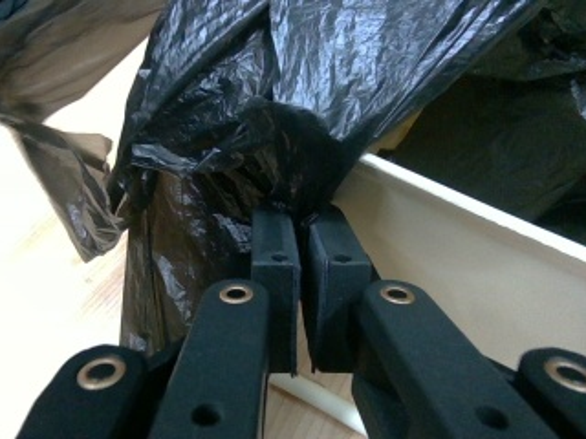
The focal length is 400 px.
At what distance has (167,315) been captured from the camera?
0.440 feet

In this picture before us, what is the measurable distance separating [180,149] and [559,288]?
3.86 inches

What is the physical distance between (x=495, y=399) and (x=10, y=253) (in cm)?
27.9

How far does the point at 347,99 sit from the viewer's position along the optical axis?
0.10 m

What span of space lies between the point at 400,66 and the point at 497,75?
11.9cm

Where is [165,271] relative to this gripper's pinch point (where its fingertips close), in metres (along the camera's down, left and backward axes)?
(0.010, 0.041, -0.015)

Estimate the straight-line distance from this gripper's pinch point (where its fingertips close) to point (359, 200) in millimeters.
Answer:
24

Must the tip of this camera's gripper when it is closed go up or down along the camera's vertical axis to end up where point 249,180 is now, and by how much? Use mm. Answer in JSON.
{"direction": "up", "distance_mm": 18}

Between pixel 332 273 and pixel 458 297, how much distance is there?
0.204 ft

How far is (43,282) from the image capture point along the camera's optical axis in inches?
8.90

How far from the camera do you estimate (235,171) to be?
10.6cm

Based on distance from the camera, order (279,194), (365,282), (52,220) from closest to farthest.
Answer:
(365,282) → (279,194) → (52,220)

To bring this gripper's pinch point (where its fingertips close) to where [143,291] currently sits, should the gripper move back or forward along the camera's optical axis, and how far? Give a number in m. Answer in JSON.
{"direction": "forward", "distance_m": 0.026}

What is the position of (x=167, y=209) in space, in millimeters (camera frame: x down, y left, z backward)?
(-3, 39, -121)

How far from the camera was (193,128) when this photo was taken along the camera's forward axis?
0.10 m

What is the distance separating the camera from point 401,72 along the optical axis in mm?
96

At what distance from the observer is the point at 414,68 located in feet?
0.31

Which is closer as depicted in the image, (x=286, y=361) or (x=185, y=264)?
(x=286, y=361)

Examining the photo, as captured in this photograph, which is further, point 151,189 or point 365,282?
point 151,189

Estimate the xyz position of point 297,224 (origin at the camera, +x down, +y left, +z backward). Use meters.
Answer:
(0.001, -0.001, -0.105)

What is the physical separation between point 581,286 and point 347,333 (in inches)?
2.17

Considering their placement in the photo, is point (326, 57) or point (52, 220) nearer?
point (326, 57)

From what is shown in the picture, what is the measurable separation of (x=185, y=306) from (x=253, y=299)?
0.06 meters

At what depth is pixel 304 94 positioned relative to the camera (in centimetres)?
9.7

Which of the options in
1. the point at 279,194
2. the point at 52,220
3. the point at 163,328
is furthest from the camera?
the point at 52,220

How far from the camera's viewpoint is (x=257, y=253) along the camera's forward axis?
8.4 cm

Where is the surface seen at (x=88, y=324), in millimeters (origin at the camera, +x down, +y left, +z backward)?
(59, 114, -211)
